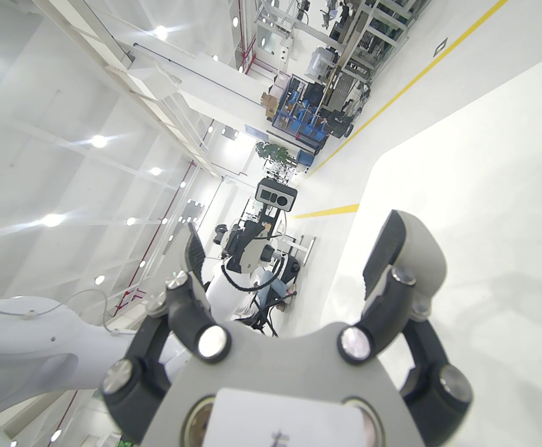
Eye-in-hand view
Q1. For this image, is the camera closer to the point at (338, 56) or not, when compared with the point at (83, 283)? True or false?
A1. True.

Q2. Of the point at (189, 262) and the point at (405, 208), which lies nearer to the camera?
A2. The point at (189, 262).

Q3. Camera-to-point at (423, 84) range?
A3. 1.90m.

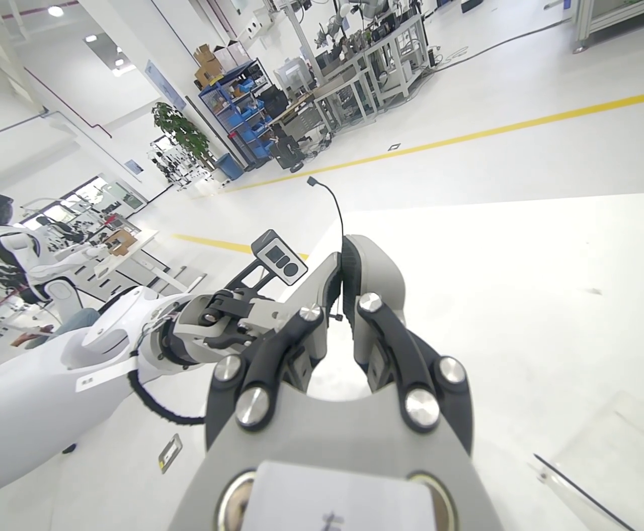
Q4. For this image, is the camera closer to the point at (546, 446) or not, when compared with the point at (321, 180)? True or false?
A4. True.

Q5. Of the point at (341, 82) and the point at (493, 98), which lies nearer to the camera?
A5. The point at (493, 98).

Q6. Camera-to-point at (141, 300) range?
A6. 0.24m.

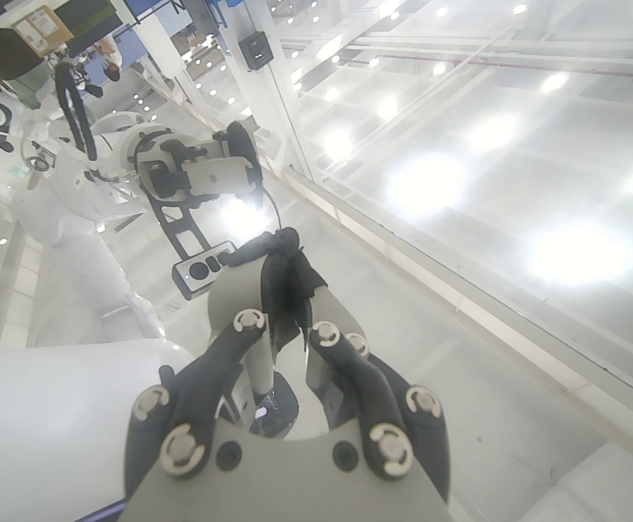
Q7. For this image, is the camera closer to the point at (66, 302) or not, when compared with the point at (476, 133)? True or false?
A7. False.

Q8. Of the point at (182, 164) and the point at (556, 226), which lies nearer to the camera?
A8. The point at (182, 164).

Q9. Camera-to-point at (144, 257) range?
A9. 5.36m.

